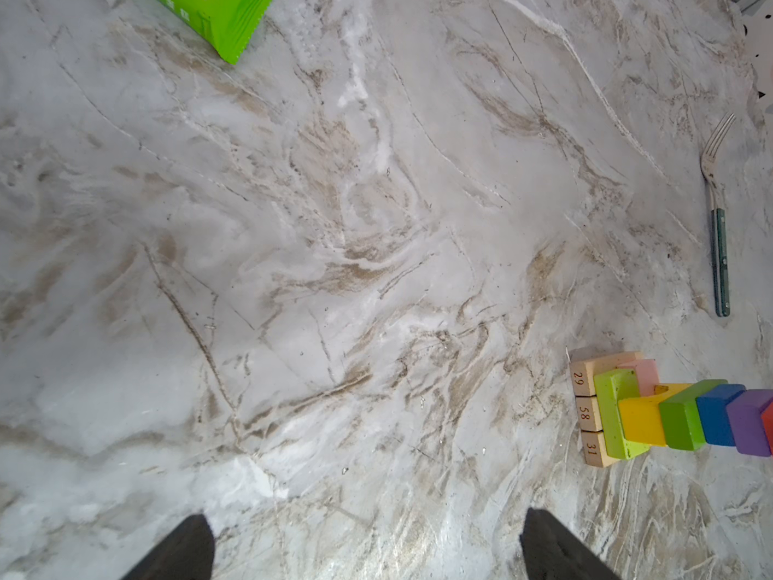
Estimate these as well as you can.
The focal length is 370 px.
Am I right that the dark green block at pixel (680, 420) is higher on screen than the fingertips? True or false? True
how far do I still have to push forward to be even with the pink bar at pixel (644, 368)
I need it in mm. 187 mm
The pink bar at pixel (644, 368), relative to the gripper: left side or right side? Right
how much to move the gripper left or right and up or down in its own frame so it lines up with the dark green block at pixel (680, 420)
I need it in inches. 8.1 in to the right, 2.8 in down
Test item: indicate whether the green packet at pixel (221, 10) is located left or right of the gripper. Left
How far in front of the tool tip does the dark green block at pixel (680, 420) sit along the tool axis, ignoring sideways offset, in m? 0.126 m
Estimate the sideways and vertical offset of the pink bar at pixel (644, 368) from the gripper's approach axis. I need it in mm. 223 mm to the right, 72 mm down
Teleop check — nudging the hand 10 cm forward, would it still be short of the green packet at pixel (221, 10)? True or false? True
